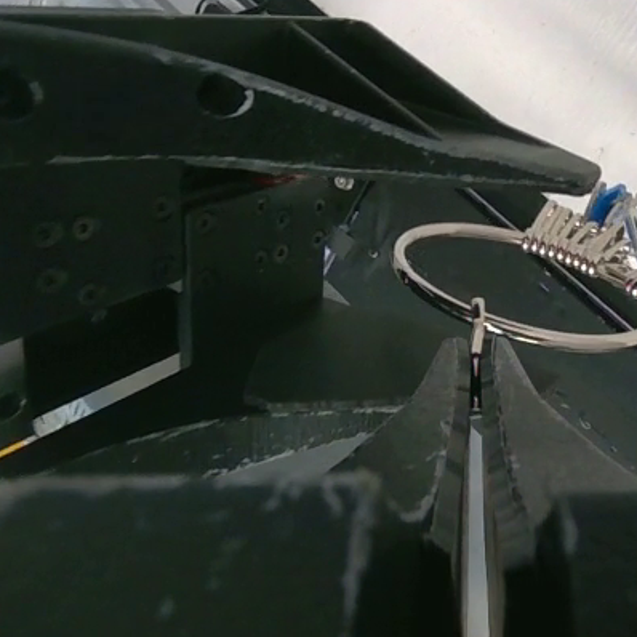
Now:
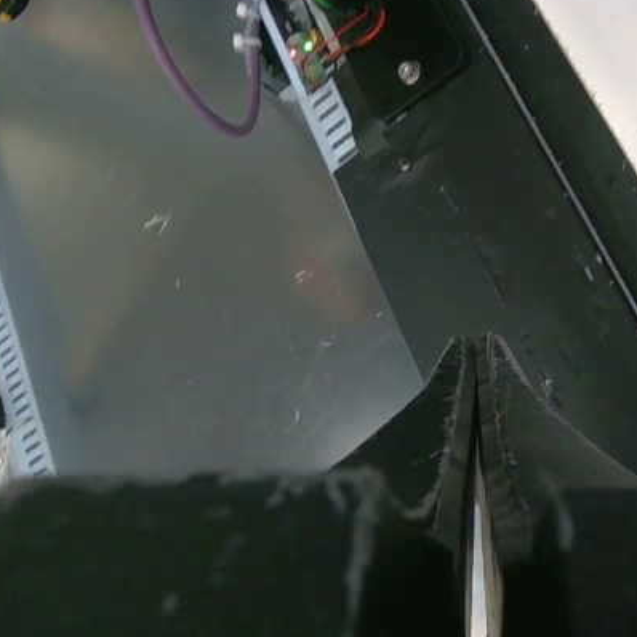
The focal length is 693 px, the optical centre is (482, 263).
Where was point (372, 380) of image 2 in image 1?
hidden
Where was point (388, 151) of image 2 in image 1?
[356, 246]
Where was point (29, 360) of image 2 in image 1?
hidden
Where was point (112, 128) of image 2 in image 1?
hidden
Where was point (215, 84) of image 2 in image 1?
hidden
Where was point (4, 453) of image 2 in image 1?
hidden
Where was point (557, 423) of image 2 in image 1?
on the gripper
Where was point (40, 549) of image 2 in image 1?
on the gripper
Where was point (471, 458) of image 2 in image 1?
on the gripper
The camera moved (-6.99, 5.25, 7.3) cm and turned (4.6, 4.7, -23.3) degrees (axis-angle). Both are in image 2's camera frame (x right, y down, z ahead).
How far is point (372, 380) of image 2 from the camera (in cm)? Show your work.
Same point in image 1: hidden, so can't triangulate
Depth by eye ≈ 42.2 cm
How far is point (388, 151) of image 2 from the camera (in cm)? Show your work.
Same point in image 1: (356, 246)
Lens distortion: small
Corrected for the turn = (356, 246) rotated by (-4.6, -4.7, 23.3) degrees = (304, 240)
Shift in y = 240 - 151 = 89 px
Pixels from centre = 240 - 263 = -23 px
Depth = (focal length * move down - pixels from centre * move ahead) / shift = (693 * 5.25 - (-23) * 7.3) / 89 = (3638.25 - (-167.9)) / 89 = 3806.15 / 89 = 42.8 cm
